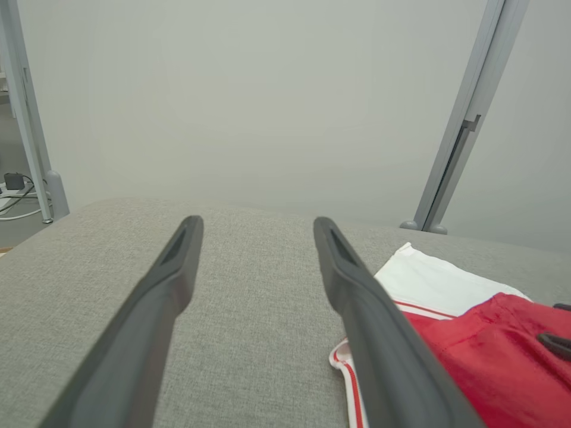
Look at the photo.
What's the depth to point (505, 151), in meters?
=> 0.63
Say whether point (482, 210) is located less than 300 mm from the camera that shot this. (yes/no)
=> no
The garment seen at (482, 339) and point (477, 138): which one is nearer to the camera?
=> garment seen at (482, 339)
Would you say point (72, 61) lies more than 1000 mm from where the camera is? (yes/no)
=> no
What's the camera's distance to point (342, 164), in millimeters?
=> 672
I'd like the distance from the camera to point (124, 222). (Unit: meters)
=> 0.37
